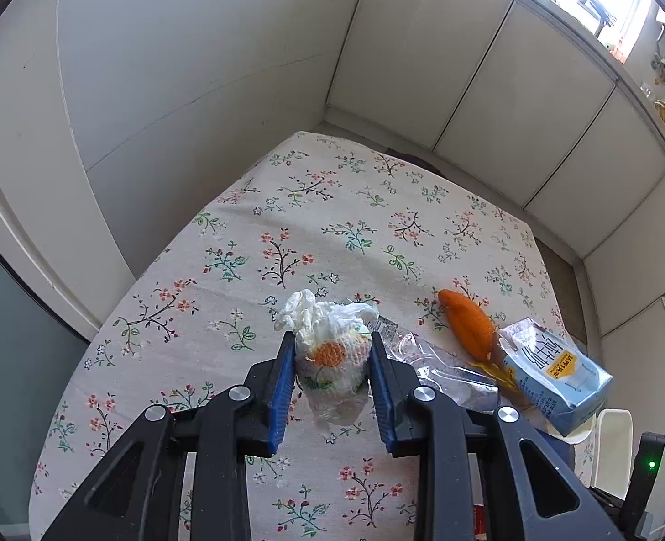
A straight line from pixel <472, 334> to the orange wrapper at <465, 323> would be 13mm long.
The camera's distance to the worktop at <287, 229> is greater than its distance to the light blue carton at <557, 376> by 123mm.
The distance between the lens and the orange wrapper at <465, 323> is 244mm.
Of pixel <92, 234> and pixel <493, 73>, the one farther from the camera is pixel <493, 73>.
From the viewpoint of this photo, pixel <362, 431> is 188mm away.
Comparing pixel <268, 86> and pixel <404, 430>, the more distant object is pixel <268, 86>.
